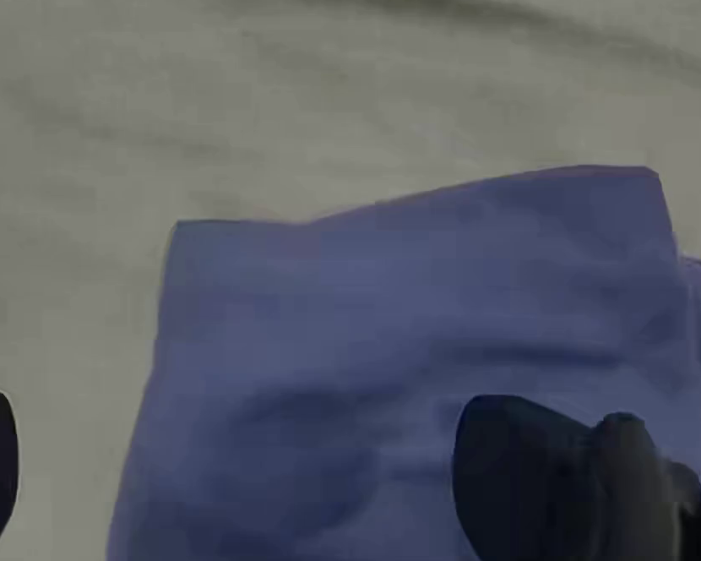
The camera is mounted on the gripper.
From this vantage point, how far off is the spot at pixel (339, 151)? In inches, please. Digits only.
Answer: 8.4
I'd like the distance from the camera to the spot at pixel (19, 307). In inches, please. Digits only.
Answer: 7.7
Report the point-to-point distance between the spot at pixel (374, 129) and the spot at pixel (339, 151). In inches, please. Digits only.
Answer: 0.8
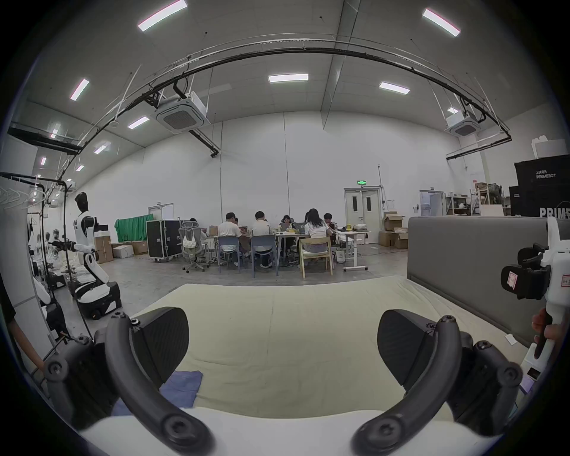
From this vantage point, how far off is the spot at pixel (251, 162)? In inches, please. Digits only.
Answer: 244.3
I'd like the distance from the camera to the spot at pixel (239, 193). In inches, please. Digits only.
Answer: 247.7
Report the point-to-point distance between the spot at pixel (239, 193) and the spot at pixel (280, 122). In inches, please. Digits only.
Answer: 133.7
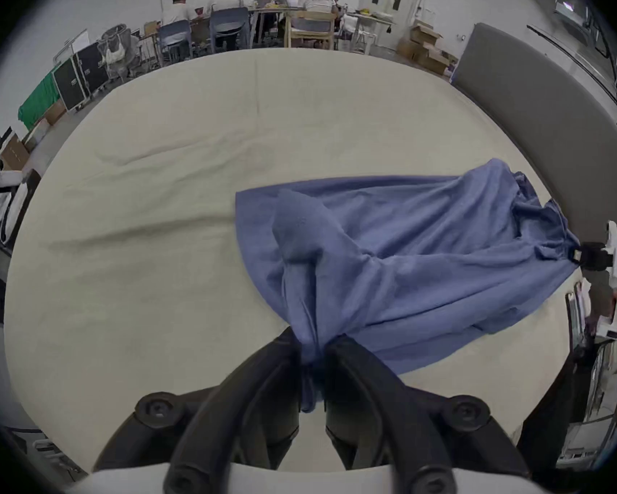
From this vantage point, how far off is the spot at pixel (168, 327)? In inches, please. Digits only.
Answer: 7.0
I'd like the distance from the camera to the spot at pixel (429, 155). In inches, please. Digits only.
Answer: 13.7
Report the point-to-point distance between the spot at pixel (471, 108) and the spot at pixel (148, 252). In inches, please. Digits only.
Answer: 47.8
